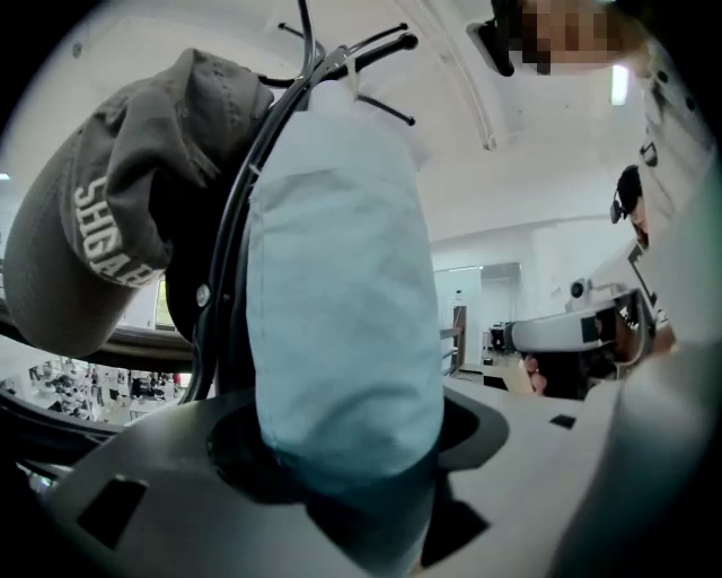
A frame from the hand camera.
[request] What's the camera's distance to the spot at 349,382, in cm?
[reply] Approx. 6.1cm.
